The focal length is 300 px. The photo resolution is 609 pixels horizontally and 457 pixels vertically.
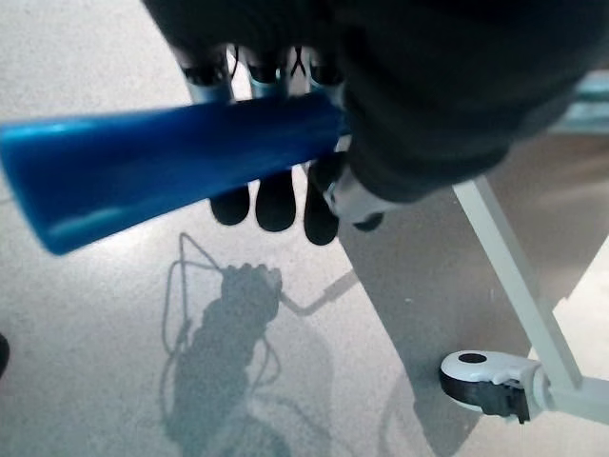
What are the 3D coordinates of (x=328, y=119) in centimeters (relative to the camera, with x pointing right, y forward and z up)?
(0.7, 11.4, 4.8)

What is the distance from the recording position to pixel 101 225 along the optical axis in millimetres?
75

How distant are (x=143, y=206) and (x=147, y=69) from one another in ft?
1.464

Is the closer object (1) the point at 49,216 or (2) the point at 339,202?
(1) the point at 49,216

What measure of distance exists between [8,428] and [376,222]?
16.41 inches

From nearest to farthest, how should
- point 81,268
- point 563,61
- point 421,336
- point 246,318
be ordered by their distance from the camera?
point 563,61 → point 81,268 → point 246,318 → point 421,336

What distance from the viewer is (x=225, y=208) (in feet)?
0.453

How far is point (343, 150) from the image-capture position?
0.114m

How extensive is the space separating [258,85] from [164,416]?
39.7 cm

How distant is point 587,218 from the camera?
0.907 meters

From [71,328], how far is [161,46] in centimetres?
39.2

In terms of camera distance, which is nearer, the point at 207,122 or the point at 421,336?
the point at 207,122

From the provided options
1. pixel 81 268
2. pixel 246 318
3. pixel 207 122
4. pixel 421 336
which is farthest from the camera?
pixel 421 336

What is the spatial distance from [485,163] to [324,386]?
1.435ft

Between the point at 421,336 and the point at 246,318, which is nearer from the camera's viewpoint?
the point at 246,318

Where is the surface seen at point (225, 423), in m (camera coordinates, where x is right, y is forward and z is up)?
(-0.109, 0.387, -0.230)

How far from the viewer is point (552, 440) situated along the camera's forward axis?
62.5 cm

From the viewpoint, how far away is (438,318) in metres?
0.558

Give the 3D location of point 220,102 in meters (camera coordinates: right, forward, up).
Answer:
(-0.029, 0.095, 0.045)

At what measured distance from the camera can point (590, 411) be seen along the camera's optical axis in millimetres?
363

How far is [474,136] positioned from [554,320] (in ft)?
1.452

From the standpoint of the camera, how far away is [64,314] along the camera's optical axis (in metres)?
0.333

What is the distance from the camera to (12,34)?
0.349 m
